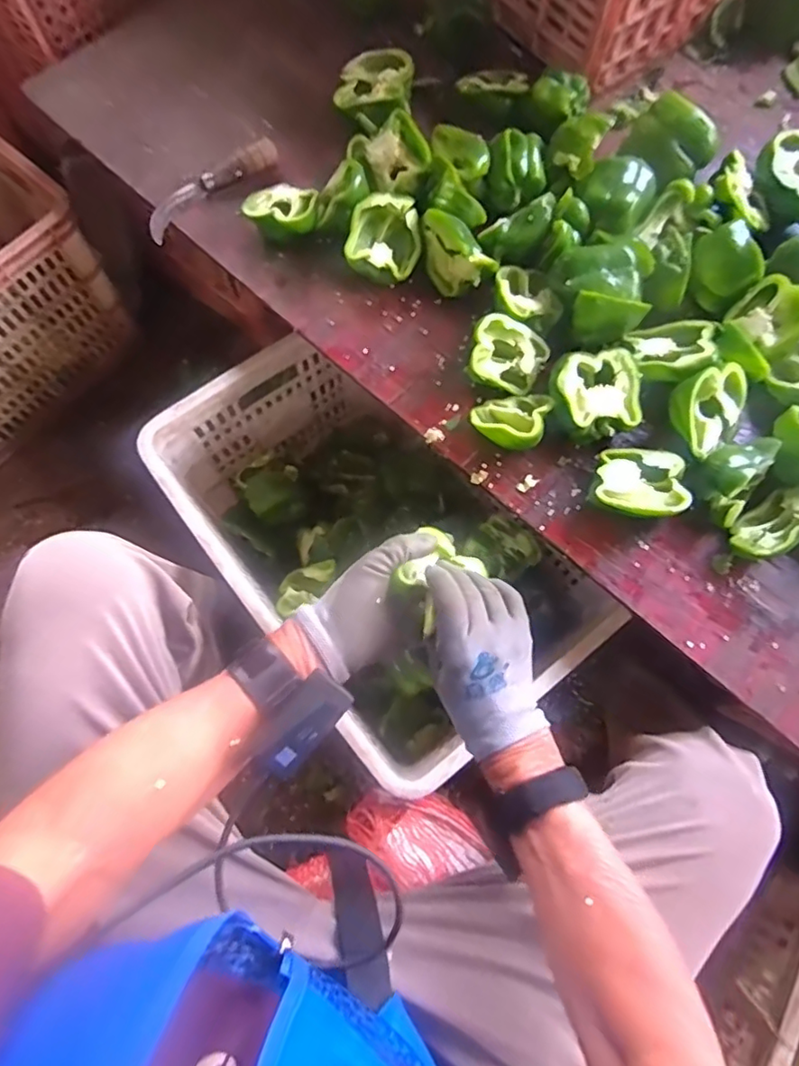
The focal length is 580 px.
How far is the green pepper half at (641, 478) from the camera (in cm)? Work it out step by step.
Endpoints: (589, 494), (692, 494)
Physical span ~ 10.1 cm
Span in pixels = 692 - 589 = 103 px
Distance = focal length * physical span / span in pixels = 580 * 10.1 / 103 = 56.9 cm
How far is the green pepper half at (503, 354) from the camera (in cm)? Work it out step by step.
Endpoints: (473, 332), (544, 367)
Physical span ~ 8.5 cm
Span in pixels = sqrt((544 - 473)**2 + (367 - 332)**2) = 79 px
Distance = focal length * physical span / span in pixels = 580 * 8.5 / 79 = 62.4 cm
